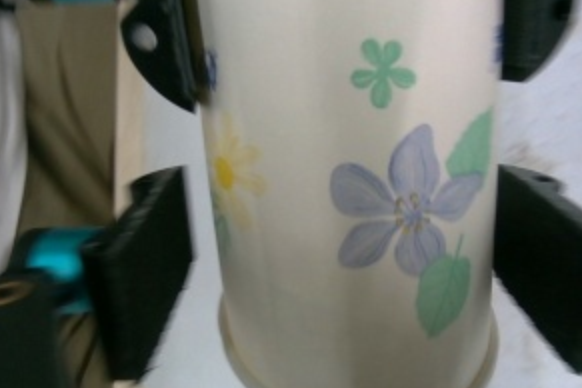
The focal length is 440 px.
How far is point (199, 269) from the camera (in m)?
0.186
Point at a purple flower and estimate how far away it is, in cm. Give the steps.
Pixel: (399, 205)
Edges: (341, 263), (436, 158)
Size in pixels = sqrt((436 - 341)^2 + (263 - 158)^2) = 142 px
Physical size: about 2.5 cm
Depth = focal length * physical size / size in pixels = 440 * 2.5 / 142 = 7.7 cm
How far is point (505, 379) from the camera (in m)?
0.181
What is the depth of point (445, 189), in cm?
7.9
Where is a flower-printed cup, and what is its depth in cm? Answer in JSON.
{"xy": [353, 63], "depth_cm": 6.8}
